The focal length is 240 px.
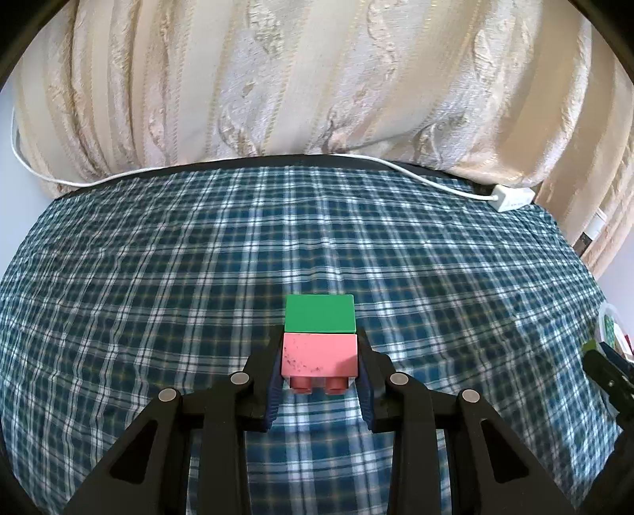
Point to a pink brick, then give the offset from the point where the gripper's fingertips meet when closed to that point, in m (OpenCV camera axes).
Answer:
[319, 355], offset (0.001, 0.001, -0.034)

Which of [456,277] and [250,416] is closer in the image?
[250,416]

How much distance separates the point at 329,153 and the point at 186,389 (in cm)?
39.1

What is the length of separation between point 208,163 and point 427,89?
36.7 centimetres

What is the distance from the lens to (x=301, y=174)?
337 millimetres

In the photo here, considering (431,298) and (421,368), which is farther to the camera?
(431,298)

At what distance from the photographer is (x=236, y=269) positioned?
0.688ft

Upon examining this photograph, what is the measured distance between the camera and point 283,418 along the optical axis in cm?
12.9

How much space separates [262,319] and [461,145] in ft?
1.278

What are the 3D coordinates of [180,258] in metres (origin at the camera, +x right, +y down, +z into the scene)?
(-0.134, -0.010, 0.212)

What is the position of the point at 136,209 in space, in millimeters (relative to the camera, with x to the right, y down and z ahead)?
(-248, -80, 259)

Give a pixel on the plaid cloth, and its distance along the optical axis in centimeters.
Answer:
(159, 297), 18.0 centimeters

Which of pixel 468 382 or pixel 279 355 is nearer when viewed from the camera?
pixel 279 355

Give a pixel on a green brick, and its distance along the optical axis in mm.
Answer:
(320, 313), 108 mm

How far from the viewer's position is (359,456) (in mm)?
116

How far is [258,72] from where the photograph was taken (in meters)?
0.256

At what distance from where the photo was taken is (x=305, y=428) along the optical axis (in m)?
0.126

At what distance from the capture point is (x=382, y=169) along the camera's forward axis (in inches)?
14.82

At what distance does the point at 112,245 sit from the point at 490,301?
0.432m

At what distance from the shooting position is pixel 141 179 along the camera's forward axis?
1.036 ft
